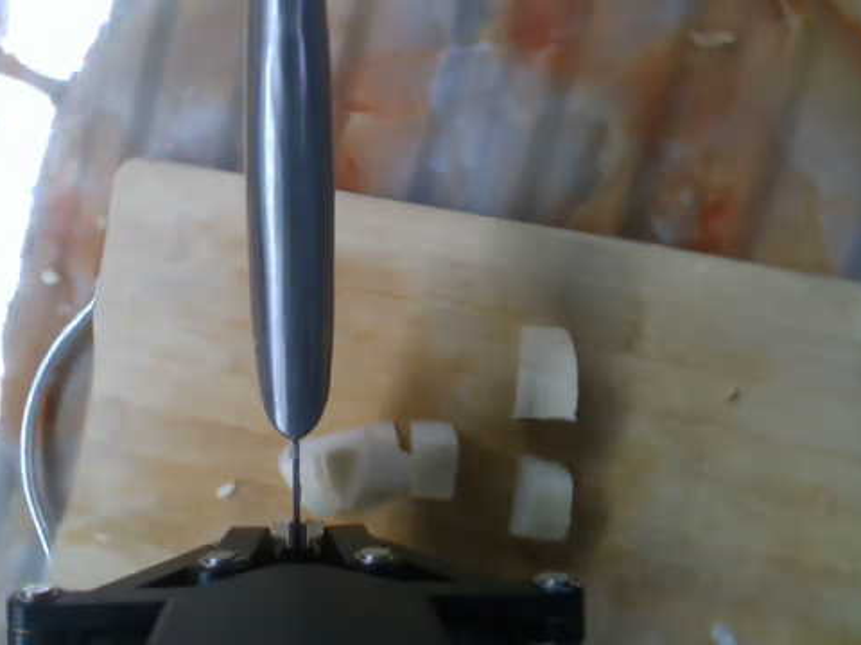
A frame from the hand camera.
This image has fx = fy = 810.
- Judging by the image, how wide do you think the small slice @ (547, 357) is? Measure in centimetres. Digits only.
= 1.9
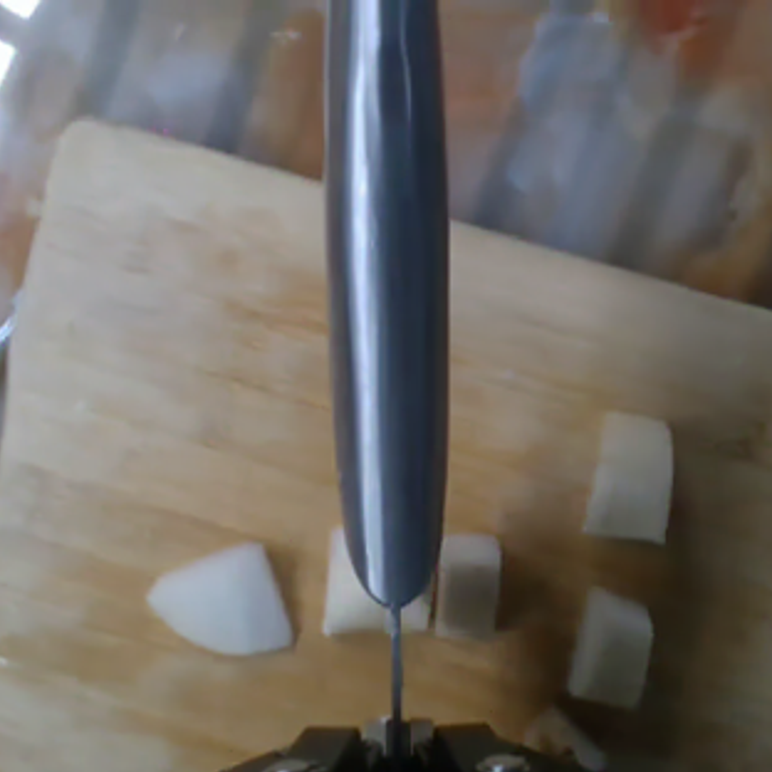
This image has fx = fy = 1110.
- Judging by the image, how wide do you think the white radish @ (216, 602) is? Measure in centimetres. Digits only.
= 3.2
